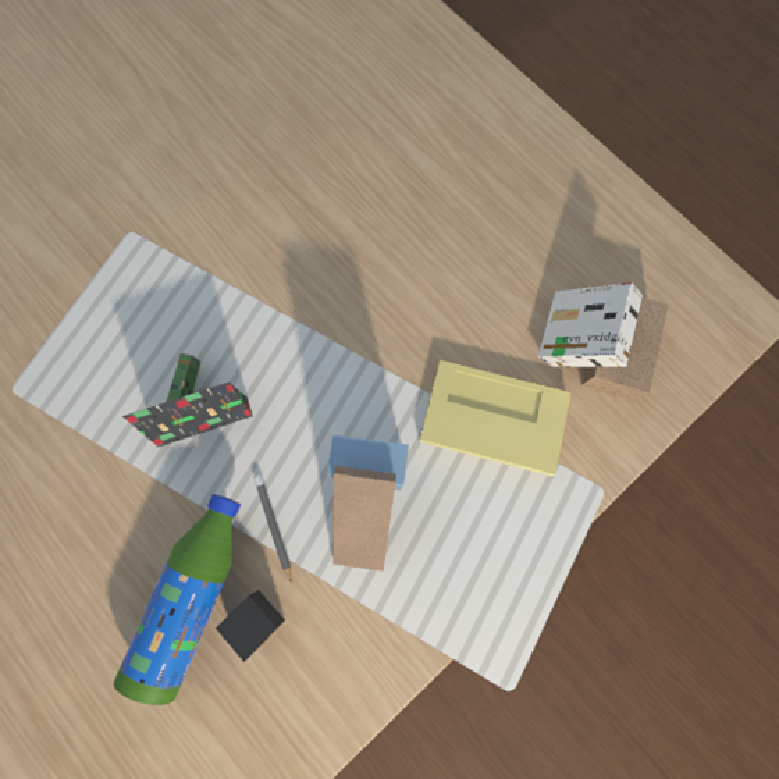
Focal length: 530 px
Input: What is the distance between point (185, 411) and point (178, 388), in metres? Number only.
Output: 0.037
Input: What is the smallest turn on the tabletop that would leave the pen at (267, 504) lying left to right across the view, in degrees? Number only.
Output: 69
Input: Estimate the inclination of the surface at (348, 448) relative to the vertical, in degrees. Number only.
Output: 90
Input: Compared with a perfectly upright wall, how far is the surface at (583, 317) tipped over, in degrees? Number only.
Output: 43
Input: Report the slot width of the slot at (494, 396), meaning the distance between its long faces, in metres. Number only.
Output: 0.036
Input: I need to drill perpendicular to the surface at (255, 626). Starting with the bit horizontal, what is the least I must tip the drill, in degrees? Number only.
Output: 90
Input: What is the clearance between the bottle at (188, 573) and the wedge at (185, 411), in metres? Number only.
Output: 0.075
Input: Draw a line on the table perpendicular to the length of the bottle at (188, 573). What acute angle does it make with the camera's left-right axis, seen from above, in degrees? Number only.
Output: 20
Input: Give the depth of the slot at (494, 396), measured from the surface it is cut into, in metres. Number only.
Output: 0.006
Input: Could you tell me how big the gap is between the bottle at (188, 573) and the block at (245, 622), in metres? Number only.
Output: 0.012
